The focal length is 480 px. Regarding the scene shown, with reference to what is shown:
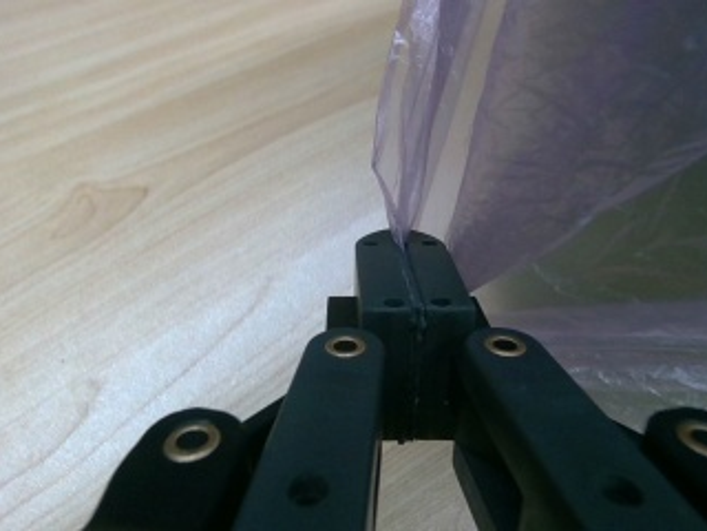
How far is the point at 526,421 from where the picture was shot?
0.198 ft

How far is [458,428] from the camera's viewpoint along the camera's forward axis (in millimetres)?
85

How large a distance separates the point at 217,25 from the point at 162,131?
0.245ft

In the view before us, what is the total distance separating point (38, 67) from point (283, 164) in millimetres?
126

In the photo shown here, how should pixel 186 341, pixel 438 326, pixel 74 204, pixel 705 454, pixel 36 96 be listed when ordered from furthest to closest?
pixel 36 96 > pixel 74 204 > pixel 186 341 > pixel 438 326 > pixel 705 454

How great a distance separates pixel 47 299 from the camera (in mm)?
163

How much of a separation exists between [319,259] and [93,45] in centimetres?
15.9

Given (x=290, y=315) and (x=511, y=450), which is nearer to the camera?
(x=511, y=450)

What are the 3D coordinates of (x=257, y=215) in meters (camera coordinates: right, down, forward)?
(-0.037, -0.019, 0.185)

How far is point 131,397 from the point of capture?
149mm

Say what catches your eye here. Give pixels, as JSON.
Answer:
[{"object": "bag", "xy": [599, 122]}]

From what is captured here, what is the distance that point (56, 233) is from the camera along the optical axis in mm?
176

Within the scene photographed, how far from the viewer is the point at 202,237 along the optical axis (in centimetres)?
17.9

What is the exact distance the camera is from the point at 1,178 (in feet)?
0.612

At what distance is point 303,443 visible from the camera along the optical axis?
2.26 inches

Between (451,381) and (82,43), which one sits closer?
(451,381)

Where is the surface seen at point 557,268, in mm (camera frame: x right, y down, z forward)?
(76, 1, 178)

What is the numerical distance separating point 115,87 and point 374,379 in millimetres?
205
